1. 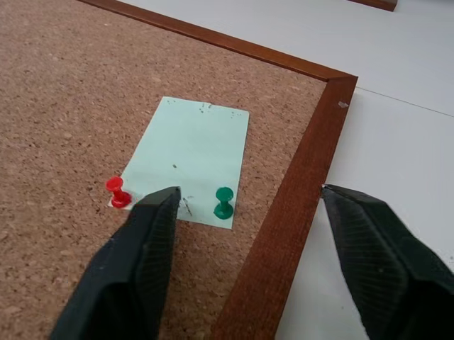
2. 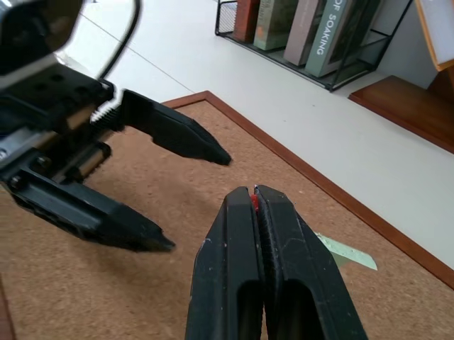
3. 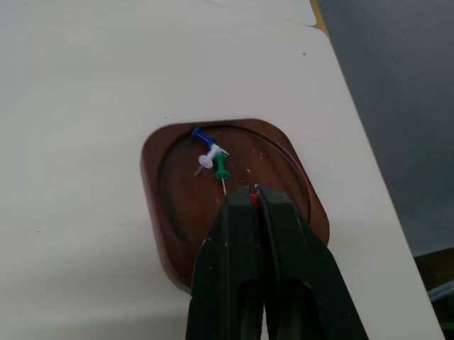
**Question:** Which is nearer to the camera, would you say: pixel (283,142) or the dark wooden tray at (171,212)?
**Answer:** dark wooden tray at (171,212)

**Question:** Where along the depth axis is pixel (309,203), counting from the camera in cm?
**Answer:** 16.3

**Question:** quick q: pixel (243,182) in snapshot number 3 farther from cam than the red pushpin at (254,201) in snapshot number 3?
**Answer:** yep

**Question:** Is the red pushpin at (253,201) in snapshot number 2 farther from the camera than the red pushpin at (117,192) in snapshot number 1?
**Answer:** nope

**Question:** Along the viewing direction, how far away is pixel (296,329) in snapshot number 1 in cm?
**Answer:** 9.5

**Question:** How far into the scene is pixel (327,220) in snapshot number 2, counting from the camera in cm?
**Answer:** 25.0

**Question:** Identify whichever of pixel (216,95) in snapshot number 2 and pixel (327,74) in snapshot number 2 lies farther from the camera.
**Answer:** pixel (327,74) in snapshot number 2

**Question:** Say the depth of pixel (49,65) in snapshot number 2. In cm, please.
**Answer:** 14.1

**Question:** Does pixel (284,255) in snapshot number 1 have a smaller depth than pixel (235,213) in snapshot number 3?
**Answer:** nope

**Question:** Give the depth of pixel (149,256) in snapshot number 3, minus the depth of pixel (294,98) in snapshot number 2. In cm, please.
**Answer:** -31.3

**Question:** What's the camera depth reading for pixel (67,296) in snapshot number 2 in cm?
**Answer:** 17.6

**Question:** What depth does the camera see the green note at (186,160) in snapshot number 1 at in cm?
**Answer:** 13.0

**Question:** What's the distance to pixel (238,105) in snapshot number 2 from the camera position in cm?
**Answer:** 40.0

